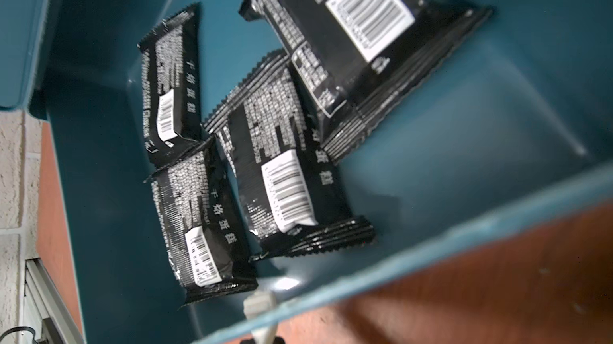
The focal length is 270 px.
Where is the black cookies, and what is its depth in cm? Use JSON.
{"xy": [282, 175], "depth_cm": 9.8}
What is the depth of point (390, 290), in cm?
9.2
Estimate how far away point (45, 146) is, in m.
0.433
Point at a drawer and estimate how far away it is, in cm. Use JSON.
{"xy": [432, 166], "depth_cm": 8.0}
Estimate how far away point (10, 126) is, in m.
0.505
